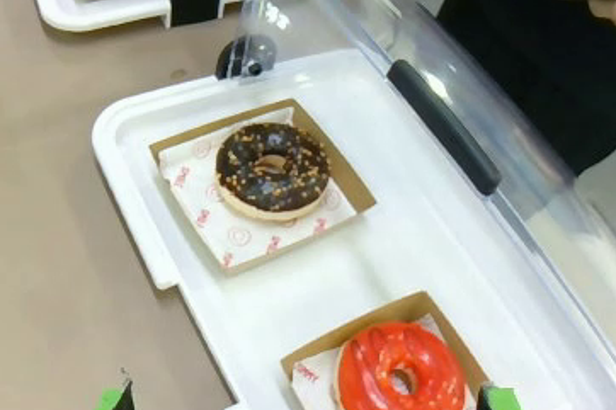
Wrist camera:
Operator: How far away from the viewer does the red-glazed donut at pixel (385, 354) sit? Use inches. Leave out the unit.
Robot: 16.2
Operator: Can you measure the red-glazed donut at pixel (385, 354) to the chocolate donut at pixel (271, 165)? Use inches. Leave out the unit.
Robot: 7.0
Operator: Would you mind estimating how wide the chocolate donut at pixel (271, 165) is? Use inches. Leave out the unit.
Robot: 3.6
